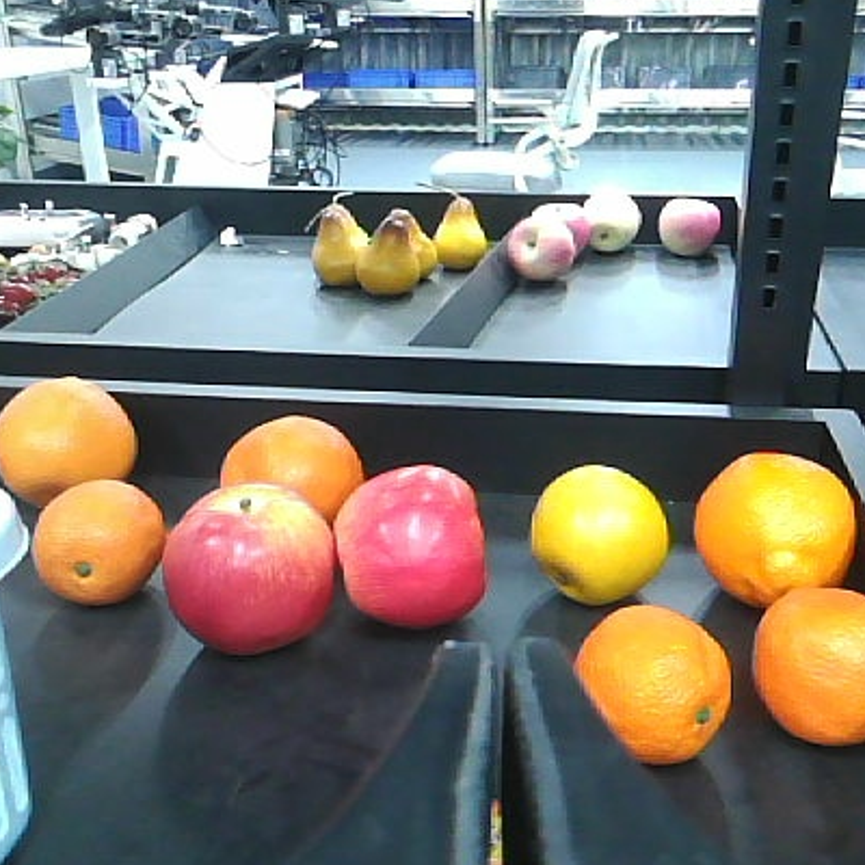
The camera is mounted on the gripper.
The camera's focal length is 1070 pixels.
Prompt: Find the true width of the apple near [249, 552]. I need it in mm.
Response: 91

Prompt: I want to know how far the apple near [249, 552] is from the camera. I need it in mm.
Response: 569

